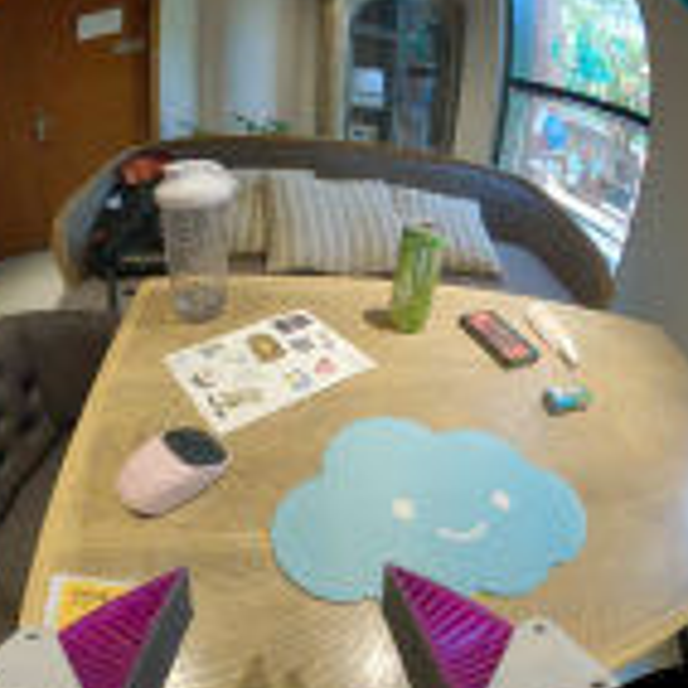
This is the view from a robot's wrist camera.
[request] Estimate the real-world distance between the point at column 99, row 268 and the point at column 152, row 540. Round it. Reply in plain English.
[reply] 107 centimetres
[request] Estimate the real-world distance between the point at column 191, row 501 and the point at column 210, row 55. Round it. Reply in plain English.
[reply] 291 centimetres
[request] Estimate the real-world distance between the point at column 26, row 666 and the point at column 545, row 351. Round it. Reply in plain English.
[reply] 69 centimetres
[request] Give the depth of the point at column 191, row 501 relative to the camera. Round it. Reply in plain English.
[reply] 33 centimetres.
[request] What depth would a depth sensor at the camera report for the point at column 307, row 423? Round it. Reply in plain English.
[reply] Roughly 43 centimetres from the viewpoint.
